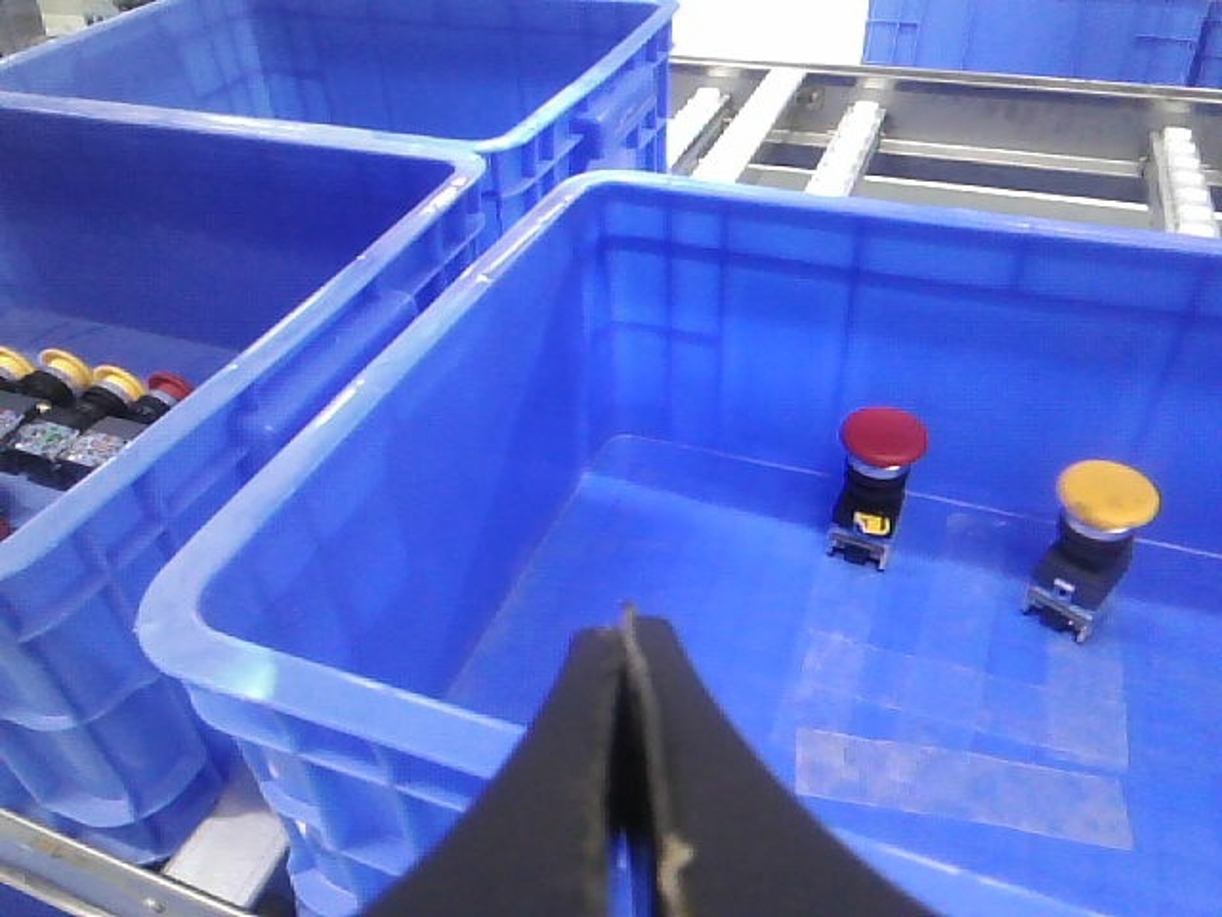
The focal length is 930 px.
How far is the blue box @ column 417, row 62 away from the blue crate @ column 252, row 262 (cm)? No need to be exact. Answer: 31
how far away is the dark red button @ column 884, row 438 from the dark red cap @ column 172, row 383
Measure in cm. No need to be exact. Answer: 39
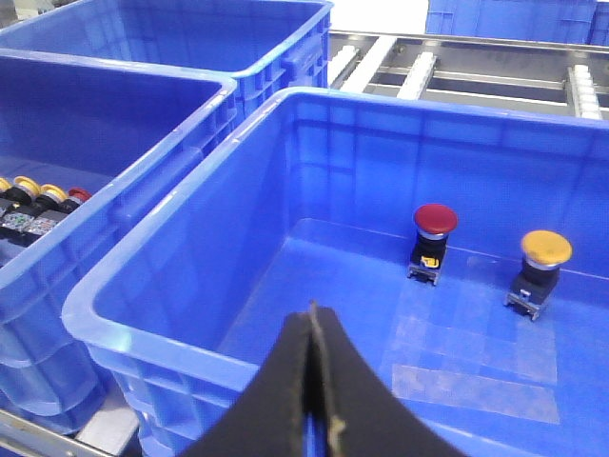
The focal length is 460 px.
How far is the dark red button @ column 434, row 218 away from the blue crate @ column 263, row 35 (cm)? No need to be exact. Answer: 48
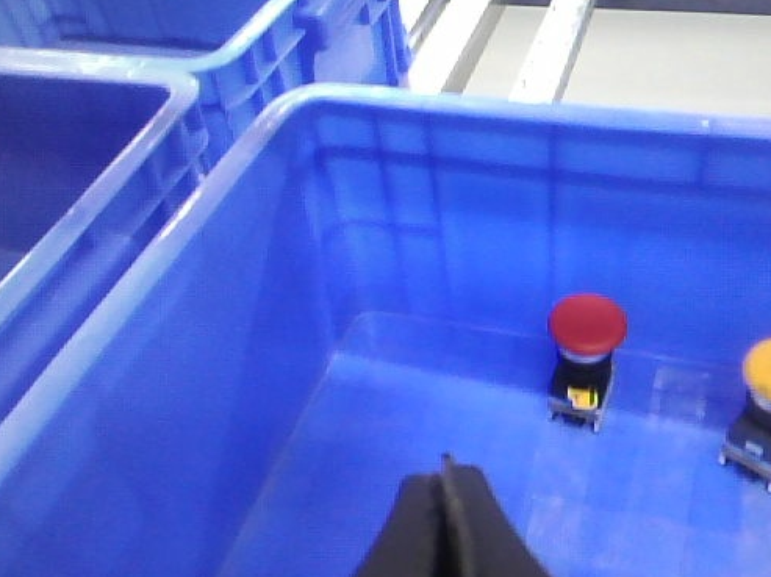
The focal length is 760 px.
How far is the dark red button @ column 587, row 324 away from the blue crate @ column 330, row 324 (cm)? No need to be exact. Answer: 16
